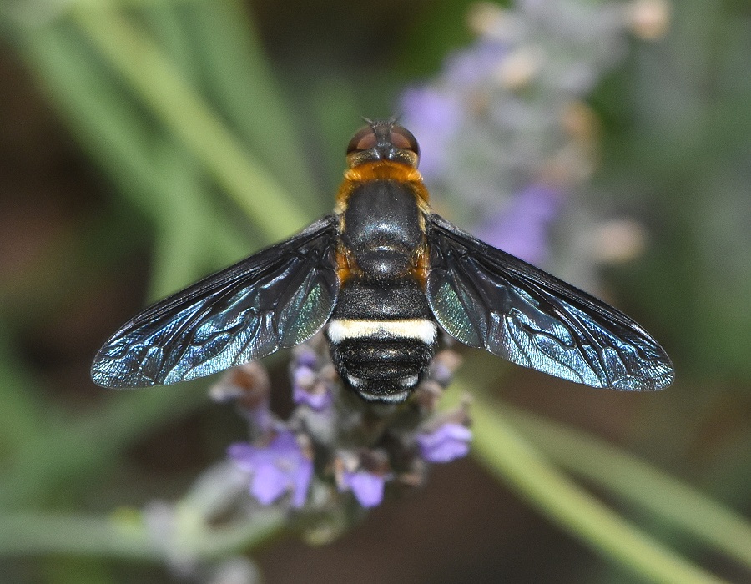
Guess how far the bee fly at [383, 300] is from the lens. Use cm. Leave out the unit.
6.8

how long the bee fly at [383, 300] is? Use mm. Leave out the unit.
24

